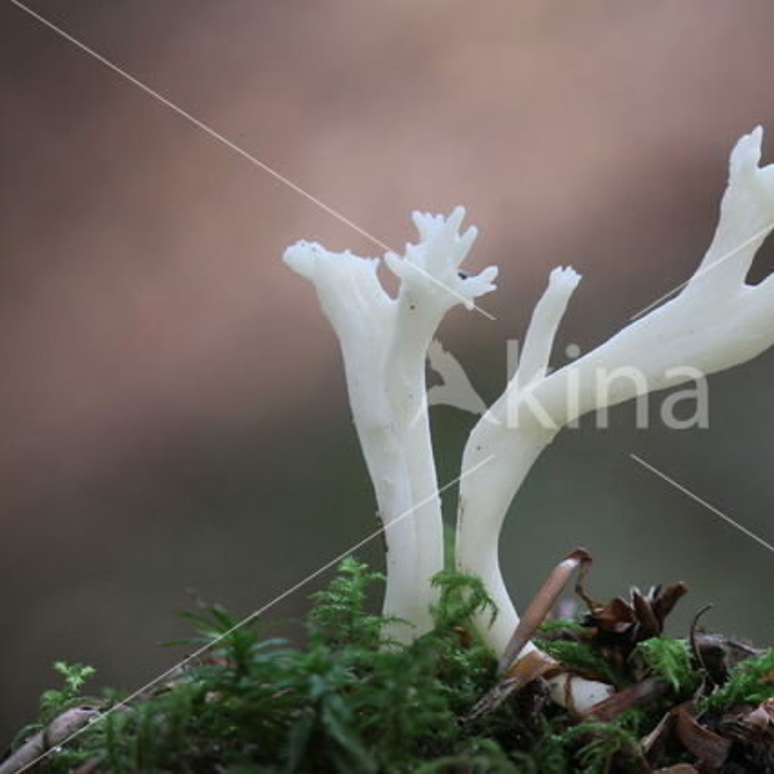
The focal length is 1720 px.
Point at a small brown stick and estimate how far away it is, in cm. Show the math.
Pixel: (544, 604)
Endpoints: (498, 673), (584, 549)
Span in pixels = sqrt((584 - 498)^2 + (673 - 549)^2) = 151 px
True span ≈ 1.1 cm
Distance from the camera = focal length * true span / span in pixels = 1720 * 1.1 / 151 = 12.5 cm
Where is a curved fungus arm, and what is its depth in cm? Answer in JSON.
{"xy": [680, 324], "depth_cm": 13.0}
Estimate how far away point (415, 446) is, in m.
0.132
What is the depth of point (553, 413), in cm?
13.0
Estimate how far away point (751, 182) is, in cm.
12.8
